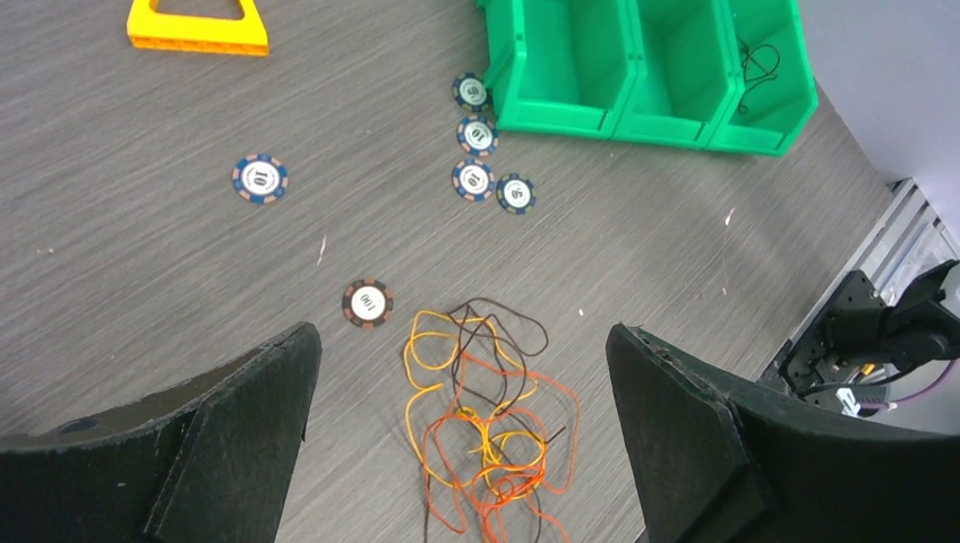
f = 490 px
From the camera's view, does the poker chip @ (262, 180) add to the count of things on the gripper's left side?
A: no
B: yes
Answer:
B
Which side of the gripper, left or right, faces away from the poker chip @ (262, 180) in the camera image?
A: left
B: right
Answer:
B
